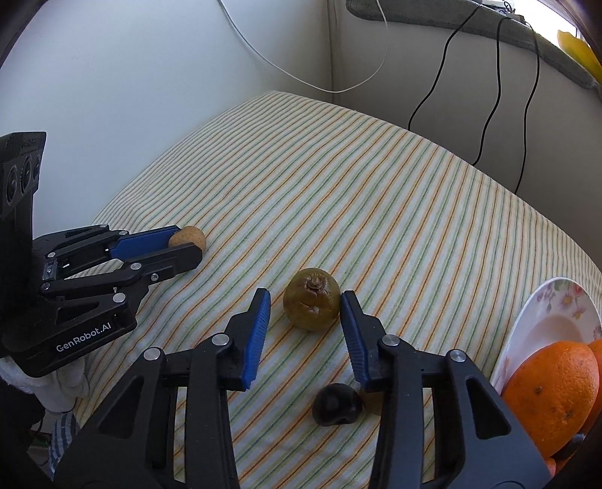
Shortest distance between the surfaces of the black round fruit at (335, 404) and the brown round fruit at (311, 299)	1.2 inches
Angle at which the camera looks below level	59 degrees
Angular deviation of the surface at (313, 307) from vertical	56 degrees
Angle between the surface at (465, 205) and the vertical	90 degrees
